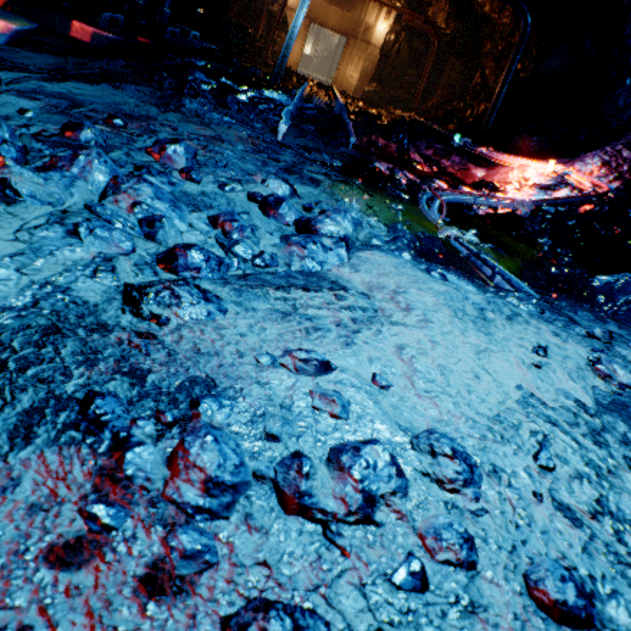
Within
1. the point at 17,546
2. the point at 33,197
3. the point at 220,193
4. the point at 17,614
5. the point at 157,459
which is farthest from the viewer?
the point at 220,193

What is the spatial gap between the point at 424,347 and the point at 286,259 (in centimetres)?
74

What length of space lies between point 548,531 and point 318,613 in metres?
0.59

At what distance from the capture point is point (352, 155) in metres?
5.36

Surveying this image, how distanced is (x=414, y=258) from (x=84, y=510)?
2.39 metres

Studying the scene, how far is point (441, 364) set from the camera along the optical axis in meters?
1.44

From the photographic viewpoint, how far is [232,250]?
1.82m

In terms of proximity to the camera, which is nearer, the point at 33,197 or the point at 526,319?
the point at 33,197

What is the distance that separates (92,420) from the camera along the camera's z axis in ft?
2.62

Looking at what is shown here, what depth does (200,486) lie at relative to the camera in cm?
69

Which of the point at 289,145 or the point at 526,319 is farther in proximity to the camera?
the point at 289,145

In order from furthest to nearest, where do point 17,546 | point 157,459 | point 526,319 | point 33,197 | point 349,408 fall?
1. point 526,319
2. point 33,197
3. point 349,408
4. point 157,459
5. point 17,546

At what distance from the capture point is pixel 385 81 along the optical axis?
21.9 metres

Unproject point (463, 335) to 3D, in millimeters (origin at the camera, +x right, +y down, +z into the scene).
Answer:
(556, 78, 1729)

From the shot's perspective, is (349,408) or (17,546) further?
(349,408)

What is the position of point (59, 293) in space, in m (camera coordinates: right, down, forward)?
(-0.64, -0.05, 1.15)

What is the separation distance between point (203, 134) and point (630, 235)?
4427 millimetres

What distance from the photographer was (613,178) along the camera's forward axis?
19.5ft

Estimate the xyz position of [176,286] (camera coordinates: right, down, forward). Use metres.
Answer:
(-0.39, -0.08, 1.28)

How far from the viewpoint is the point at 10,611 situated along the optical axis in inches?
20.3

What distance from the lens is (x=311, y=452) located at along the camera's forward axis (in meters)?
0.91

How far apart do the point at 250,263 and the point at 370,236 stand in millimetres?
1044

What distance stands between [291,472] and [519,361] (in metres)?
1.20
